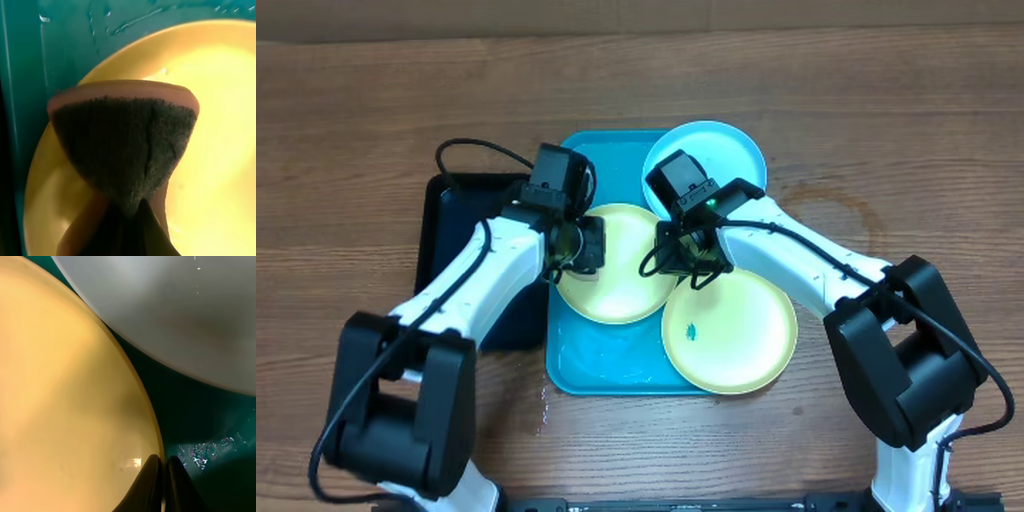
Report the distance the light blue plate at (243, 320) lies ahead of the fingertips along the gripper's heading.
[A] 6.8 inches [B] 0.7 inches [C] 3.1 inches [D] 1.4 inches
[B]
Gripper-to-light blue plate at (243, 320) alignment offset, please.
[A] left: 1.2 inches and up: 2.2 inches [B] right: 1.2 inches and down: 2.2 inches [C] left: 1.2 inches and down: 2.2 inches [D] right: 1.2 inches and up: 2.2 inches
[D]
